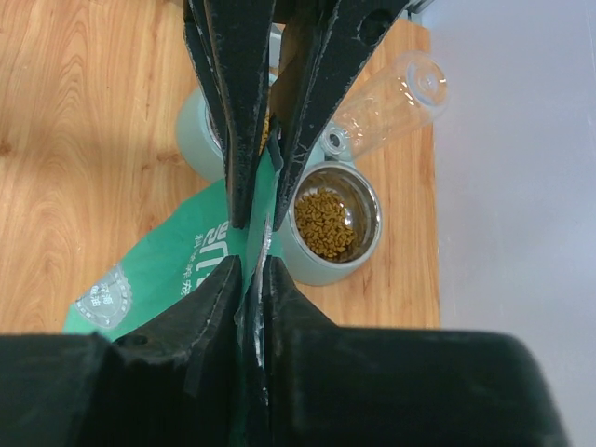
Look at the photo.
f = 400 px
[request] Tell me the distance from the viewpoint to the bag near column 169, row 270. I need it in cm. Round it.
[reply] The bag near column 169, row 270 sits about 19 centimetres away.
